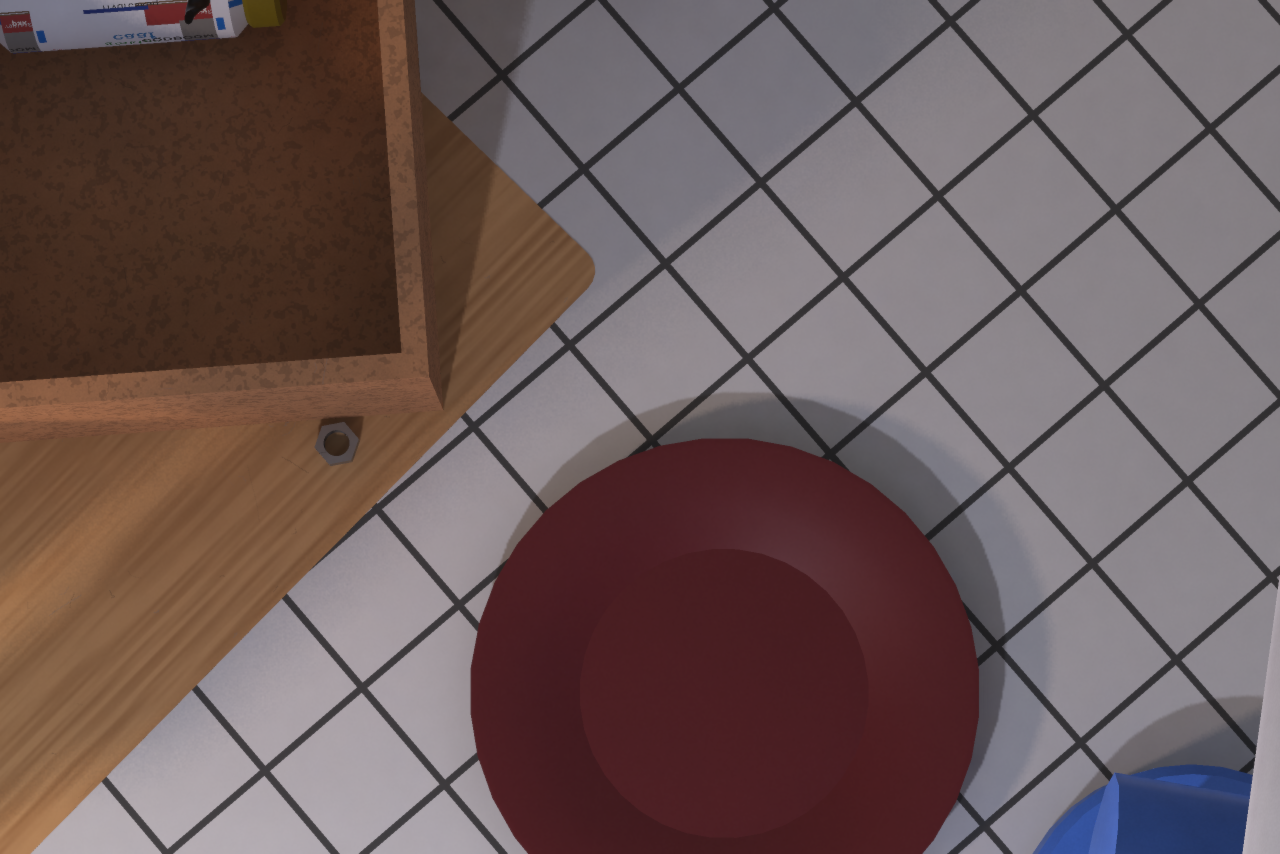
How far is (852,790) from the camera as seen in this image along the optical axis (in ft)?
5.86

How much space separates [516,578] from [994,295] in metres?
0.23

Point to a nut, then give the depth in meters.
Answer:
(331,430), 1.798 meters

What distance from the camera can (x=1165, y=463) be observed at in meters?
1.80

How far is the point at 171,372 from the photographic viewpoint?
5.539ft

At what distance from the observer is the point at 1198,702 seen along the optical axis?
1.79m

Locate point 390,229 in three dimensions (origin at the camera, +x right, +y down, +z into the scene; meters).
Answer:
(-0.103, -0.082, 1.812)

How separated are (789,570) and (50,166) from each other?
1.141 ft

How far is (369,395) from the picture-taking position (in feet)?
5.70

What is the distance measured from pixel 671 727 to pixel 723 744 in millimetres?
22

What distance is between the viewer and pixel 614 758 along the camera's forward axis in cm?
178.9

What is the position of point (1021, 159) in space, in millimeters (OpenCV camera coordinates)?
(158, -111, 1819)

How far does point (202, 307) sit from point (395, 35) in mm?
171

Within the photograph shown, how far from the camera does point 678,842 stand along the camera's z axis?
178.4cm

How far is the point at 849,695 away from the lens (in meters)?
1.79
